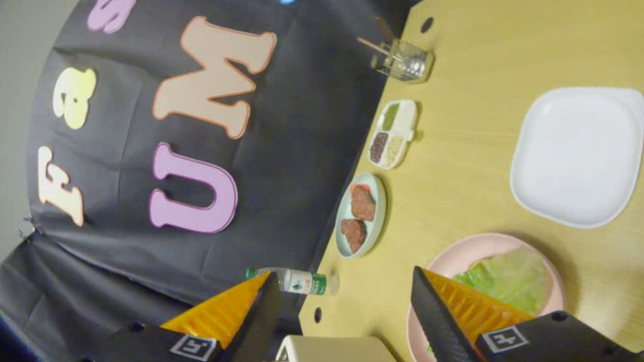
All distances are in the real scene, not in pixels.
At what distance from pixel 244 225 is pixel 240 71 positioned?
1.867 feet

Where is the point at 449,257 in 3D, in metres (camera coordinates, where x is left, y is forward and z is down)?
(-0.150, 0.290, 0.107)

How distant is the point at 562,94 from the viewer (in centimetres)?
18.1

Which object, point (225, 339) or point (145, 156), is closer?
point (225, 339)

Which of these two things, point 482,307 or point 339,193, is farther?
point 339,193

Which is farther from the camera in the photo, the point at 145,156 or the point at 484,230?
the point at 145,156

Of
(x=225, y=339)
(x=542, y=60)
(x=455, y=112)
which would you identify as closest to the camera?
(x=225, y=339)

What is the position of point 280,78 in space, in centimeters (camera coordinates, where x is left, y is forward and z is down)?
(13.1, 77.4, -35.5)

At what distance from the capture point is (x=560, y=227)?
0.173 meters

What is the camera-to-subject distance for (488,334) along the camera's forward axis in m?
0.065

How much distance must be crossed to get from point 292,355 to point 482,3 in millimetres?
734

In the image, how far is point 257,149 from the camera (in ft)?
2.711

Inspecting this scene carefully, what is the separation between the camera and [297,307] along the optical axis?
90.9 cm

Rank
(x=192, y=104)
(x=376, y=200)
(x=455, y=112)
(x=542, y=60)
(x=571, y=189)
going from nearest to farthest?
(x=571, y=189) → (x=542, y=60) → (x=455, y=112) → (x=376, y=200) → (x=192, y=104)

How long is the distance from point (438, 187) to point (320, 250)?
2.087 feet

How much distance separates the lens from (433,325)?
9.7 cm

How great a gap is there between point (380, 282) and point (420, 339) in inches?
7.15

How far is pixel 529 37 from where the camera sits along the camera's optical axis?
23.8cm

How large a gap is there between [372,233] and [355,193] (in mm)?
163

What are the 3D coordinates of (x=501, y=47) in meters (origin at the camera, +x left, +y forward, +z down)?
(-0.265, 0.297, -0.232)

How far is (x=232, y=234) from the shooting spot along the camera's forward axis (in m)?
0.890

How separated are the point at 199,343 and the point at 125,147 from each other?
96.0 cm

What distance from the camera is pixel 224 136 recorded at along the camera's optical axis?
2.624 feet
